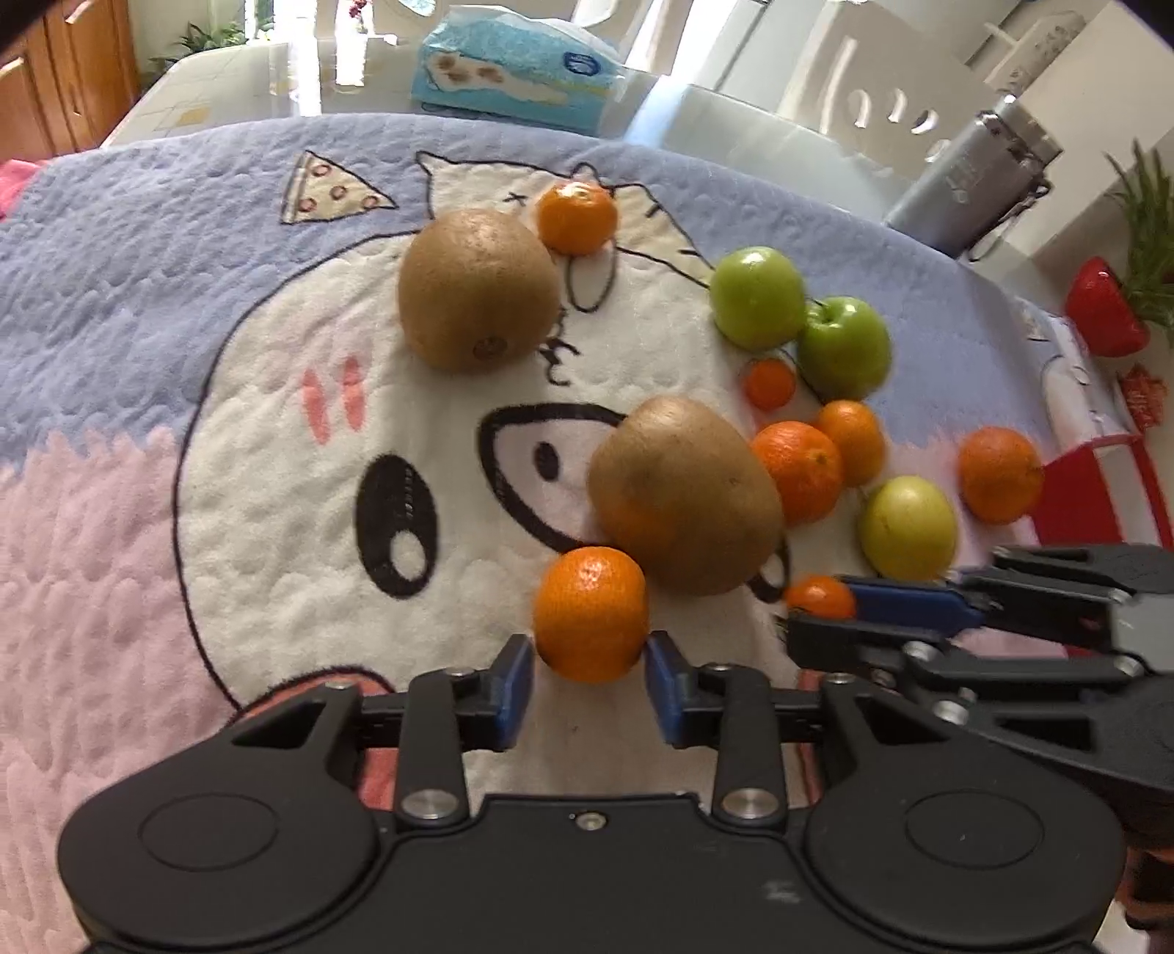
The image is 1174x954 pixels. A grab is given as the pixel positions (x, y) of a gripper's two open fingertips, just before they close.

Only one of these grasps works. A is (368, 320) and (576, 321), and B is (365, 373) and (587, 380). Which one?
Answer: A

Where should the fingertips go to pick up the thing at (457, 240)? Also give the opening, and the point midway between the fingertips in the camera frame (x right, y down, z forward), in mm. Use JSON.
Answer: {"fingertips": [[373, 291], [578, 324]], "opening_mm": 80, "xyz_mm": [-42, -78, 192]}

